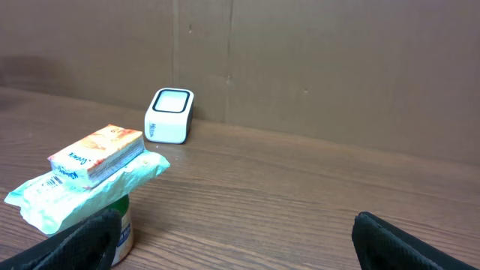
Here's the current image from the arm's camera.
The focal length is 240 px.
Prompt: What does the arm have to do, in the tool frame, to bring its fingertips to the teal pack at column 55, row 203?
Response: left: 15.5 centimetres, down: 6.8 centimetres and forward: 8.9 centimetres

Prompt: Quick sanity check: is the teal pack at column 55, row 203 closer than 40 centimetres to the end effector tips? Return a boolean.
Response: true

